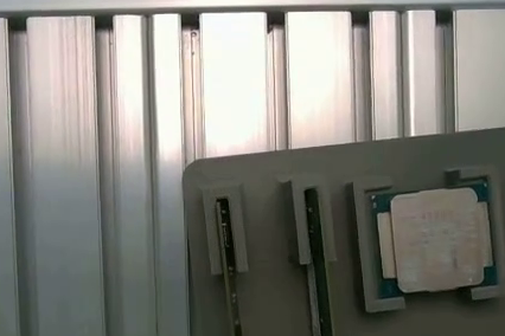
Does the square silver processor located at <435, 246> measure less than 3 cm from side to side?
No.
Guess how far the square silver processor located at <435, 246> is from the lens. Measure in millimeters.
It's roughly 197 mm from the lens.
